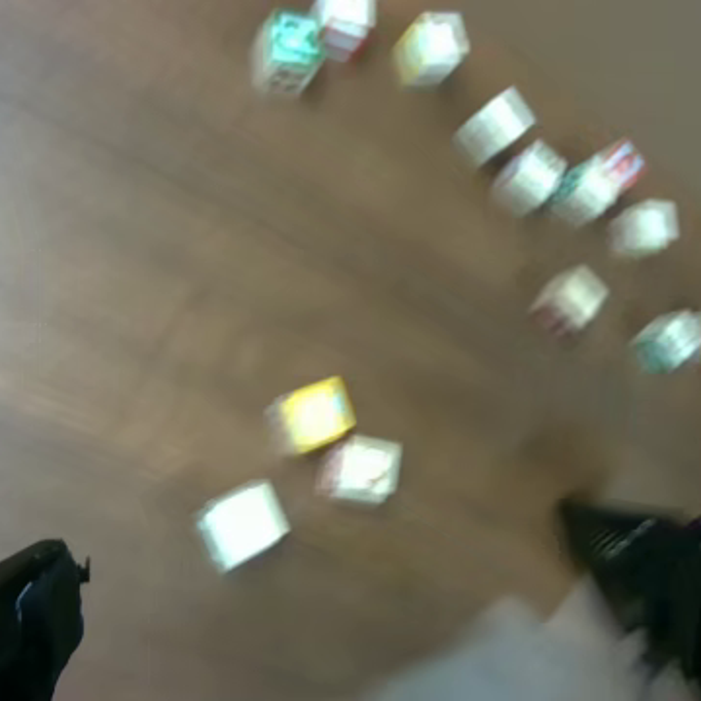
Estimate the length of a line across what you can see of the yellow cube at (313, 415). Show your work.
Physical span ≈ 3.2 cm
Opposite edges: (302, 387), (324, 444)
Span in the image = √((324 − 302)² + (444 − 387)²) = 61 px
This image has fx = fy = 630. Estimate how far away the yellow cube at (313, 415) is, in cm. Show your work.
Distance = focal length × physical span ÷ span in the image = 630 × 3.2 ÷ 61 = 33.0 cm
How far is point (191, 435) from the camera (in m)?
0.338
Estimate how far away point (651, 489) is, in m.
0.478
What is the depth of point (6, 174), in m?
0.319
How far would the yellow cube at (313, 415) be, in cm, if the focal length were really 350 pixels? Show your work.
Distance = focal length × physical span ÷ span in the image = 350 × 3.2 ÷ 61 = 18.4 cm
